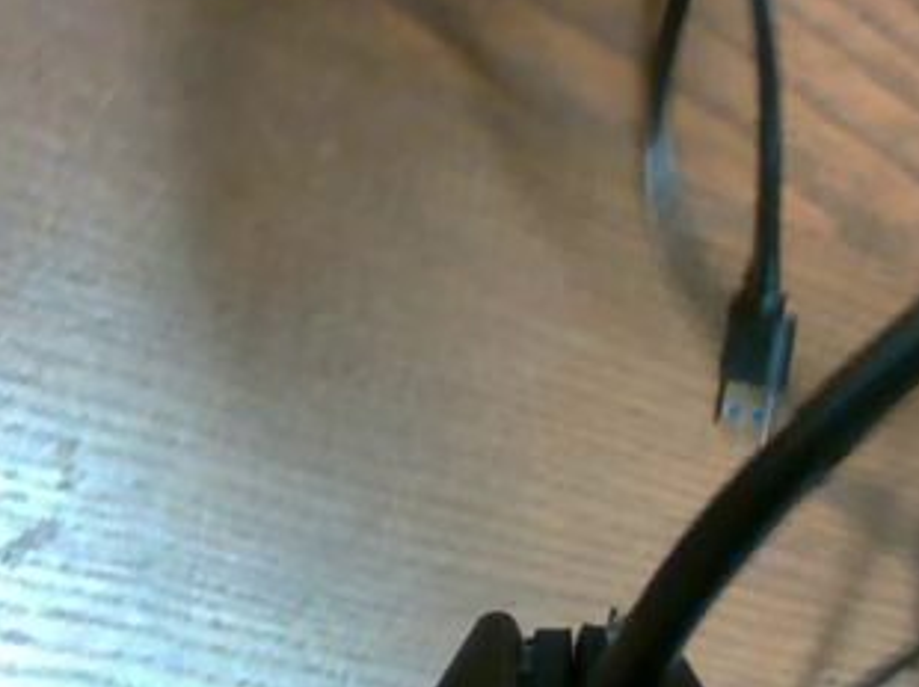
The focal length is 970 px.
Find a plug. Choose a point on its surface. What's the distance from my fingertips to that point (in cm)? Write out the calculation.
Where the fingertips would meet: pixel (560, 667), depth ≈ 9.5 cm
Plug: pixel (757, 342), depth ≈ 22.4 cm
Ahead = object depth - fingertip depth = 22.4 - 9.5 = 12.9 cm
Right of the fingertips ≈ 4.4 cm
Down from the fingertips ≈ -3.0 cm
Total distance = √(ahead² + right² + down²) = √(12.9² + 4.4² + (-3.0)²) = 14.0 cm
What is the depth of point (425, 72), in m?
0.19
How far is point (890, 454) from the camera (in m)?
0.24
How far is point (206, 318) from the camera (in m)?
0.18
